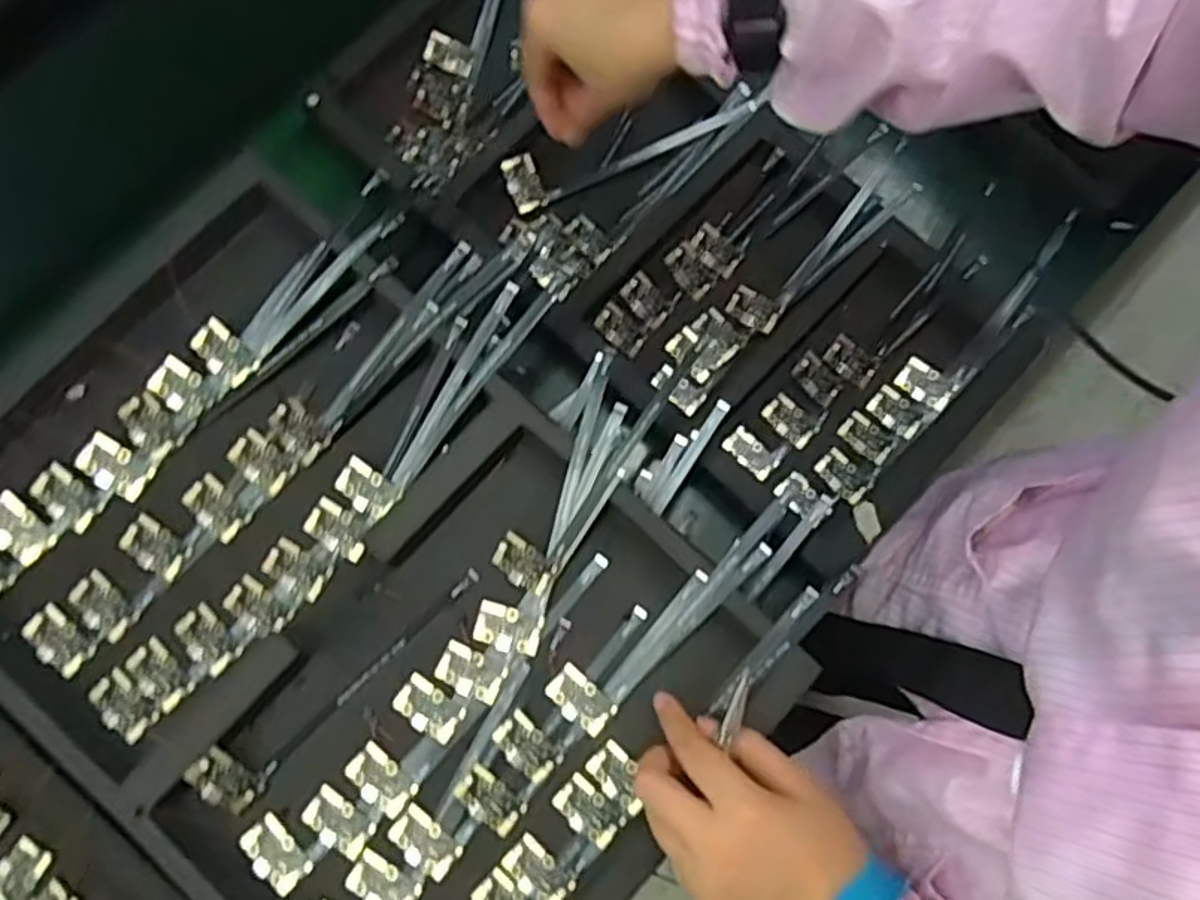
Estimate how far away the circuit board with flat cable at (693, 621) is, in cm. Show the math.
Edges: (588, 734), (843, 507)
Real size ≈ 18.5 cm
Size in pixels = √((843 - 588)² + (734 - 507)²) = 341 px
Focal length ≈ 830 px
Depth = focal length × real size / size in pixels = 830 × 18.5 / 341 = 45.0 cm
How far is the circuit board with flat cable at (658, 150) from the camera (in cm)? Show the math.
Edges: (502, 180), (762, 104)
Real size ≈ 18.7 cm
Size in pixels = √((762 - 502)² + (180 - 104)²) = 271 px
Depth = focal length × real size / size in pixels = 830 × 18.7 / 271 = 57.3 cm
